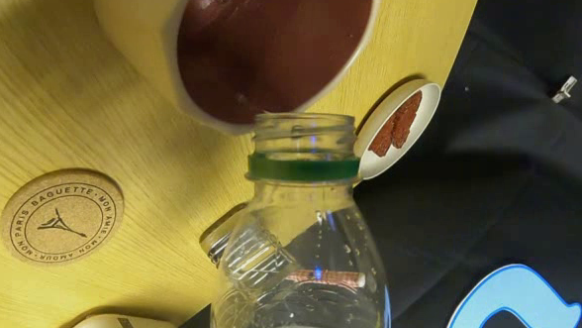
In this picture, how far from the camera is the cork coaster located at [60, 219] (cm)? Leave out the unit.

19.4

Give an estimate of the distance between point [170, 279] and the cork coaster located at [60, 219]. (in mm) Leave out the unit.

212

